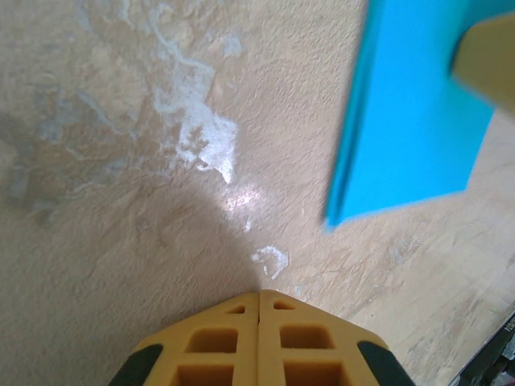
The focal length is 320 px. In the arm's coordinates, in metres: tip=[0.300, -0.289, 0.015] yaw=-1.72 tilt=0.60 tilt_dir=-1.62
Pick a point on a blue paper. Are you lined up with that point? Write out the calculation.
Blue paper: at (415, 128)
Spot straight below the gripper: (256, 304)
Gap right in the picture ≈ 0.064 m
Gap up in the picture ≈ 0.047 m
Picture right, in the arm's axes = (cos(yaw), sin(yaw)) = (cos(-1.72), sin(-1.72)) = (-0.149, -0.989)
Picture up, in the arm's axes = (-sin(yaw), cos(yaw)) = (0.989, -0.149)
Move = gap right * picture right + gap up * picture up = 0.064 * (-0.149, -0.989) + 0.047 * (0.989, -0.149) = (0.037, -0.070) m
Goal = tip + move = (0.300, -0.289) + (0.037, -0.070) = (0.337, -0.359) m
Length of the move = sqrt(0.037^2 + (-0.070)^2) = 0.079 m
Lined up (within 0.02 m)? 0.079 >= 0.02, so no
